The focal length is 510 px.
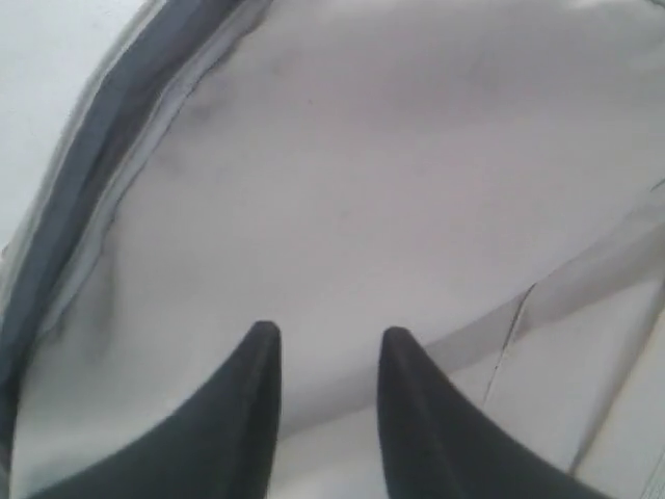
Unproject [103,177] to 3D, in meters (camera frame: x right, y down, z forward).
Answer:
(-0.104, -0.023, 0.236)

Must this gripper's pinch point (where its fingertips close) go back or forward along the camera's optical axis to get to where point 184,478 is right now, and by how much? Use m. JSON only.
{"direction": "back", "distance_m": 0.060}

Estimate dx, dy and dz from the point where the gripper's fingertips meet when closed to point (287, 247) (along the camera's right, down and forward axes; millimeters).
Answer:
(-25, -20, 171)

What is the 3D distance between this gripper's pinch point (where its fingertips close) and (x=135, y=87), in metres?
0.162

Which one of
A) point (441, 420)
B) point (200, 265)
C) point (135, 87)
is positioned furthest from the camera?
point (200, 265)

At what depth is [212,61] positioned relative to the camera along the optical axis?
0.253 meters

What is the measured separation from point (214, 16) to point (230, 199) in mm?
100

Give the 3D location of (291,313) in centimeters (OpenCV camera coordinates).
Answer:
(-2.2, 4.7, 27.9)

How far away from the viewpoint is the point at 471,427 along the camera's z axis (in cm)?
7.8

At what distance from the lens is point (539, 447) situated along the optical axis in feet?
0.769

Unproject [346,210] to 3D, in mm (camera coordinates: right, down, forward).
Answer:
(9, -10, 293)

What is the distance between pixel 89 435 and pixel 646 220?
0.276 meters

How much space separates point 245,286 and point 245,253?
0.063 ft

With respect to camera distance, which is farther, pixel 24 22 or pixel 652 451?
pixel 24 22

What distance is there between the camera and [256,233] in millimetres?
295

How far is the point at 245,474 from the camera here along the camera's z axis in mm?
76

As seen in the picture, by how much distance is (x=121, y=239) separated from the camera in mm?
263

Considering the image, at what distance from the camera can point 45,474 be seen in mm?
221

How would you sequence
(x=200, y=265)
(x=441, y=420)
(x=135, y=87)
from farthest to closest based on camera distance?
(x=200, y=265) > (x=135, y=87) > (x=441, y=420)

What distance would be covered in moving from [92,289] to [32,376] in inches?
1.85

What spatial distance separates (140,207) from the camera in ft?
0.867

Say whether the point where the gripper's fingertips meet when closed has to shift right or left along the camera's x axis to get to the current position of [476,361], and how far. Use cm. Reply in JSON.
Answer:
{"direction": "right", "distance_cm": 7.5}

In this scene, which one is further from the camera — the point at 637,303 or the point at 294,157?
the point at 294,157

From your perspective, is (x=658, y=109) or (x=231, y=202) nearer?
(x=658, y=109)

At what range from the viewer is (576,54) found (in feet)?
0.781

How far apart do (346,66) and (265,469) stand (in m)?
0.208

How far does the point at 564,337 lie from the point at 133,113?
22.7cm
